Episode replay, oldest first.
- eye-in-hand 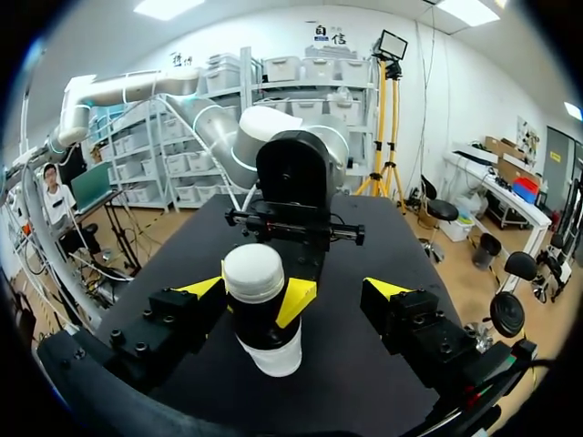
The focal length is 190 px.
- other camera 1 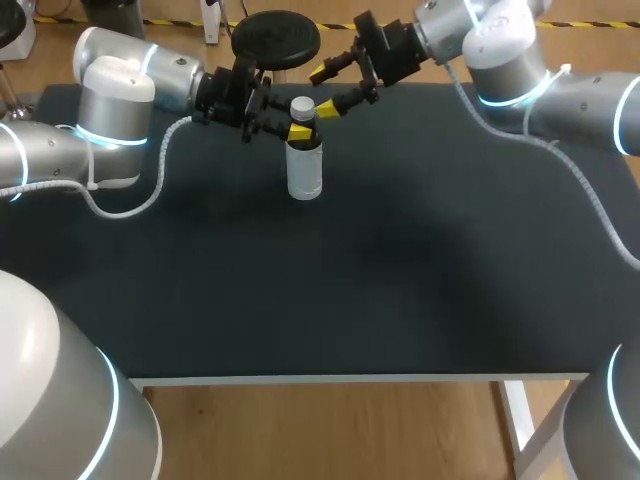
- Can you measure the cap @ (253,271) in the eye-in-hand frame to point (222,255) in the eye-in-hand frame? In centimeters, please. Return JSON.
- {"value_cm": 34.1}
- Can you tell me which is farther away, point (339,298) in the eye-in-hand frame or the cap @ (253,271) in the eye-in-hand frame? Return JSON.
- {"value": "point (339,298) in the eye-in-hand frame"}
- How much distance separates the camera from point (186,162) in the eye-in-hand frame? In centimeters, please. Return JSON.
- {"value_cm": 184.4}
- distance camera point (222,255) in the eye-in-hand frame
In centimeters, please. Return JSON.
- {"value_cm": 41.4}
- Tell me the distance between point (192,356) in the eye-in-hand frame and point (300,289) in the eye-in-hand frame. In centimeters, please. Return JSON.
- {"value_cm": 24.0}
